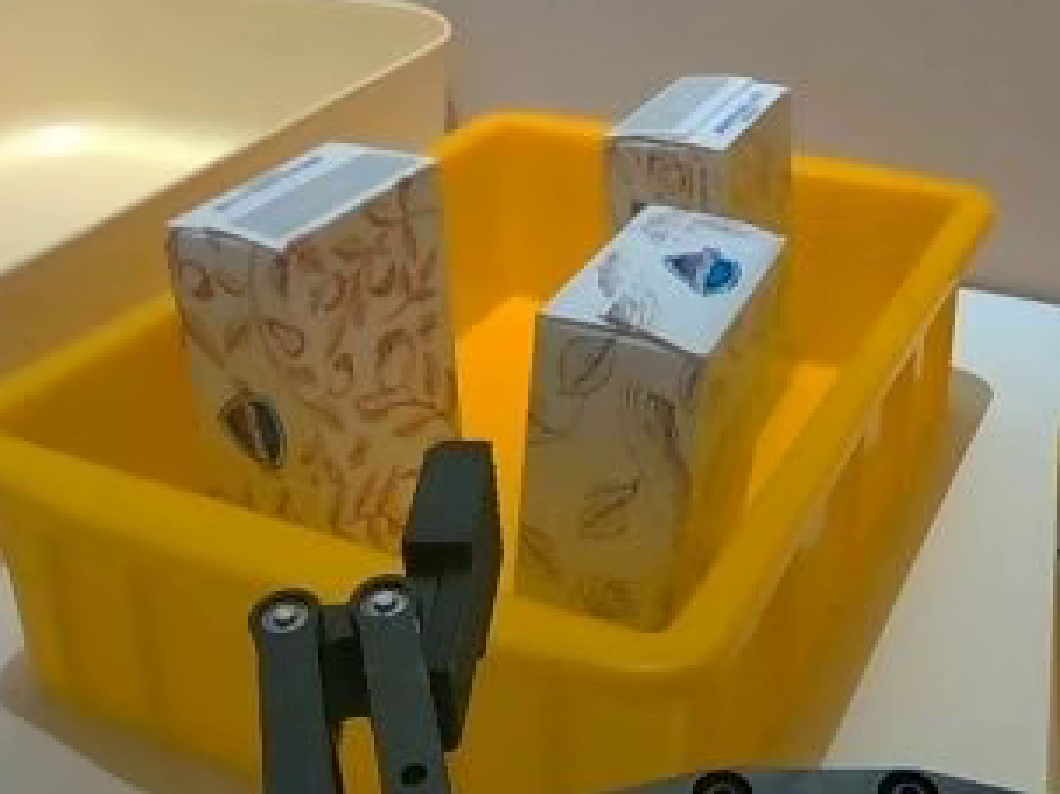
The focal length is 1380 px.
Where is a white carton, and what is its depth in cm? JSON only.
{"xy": [313, 274], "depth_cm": 30.8}
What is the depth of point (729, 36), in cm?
53.2
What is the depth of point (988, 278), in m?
0.528
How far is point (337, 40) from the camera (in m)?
0.590
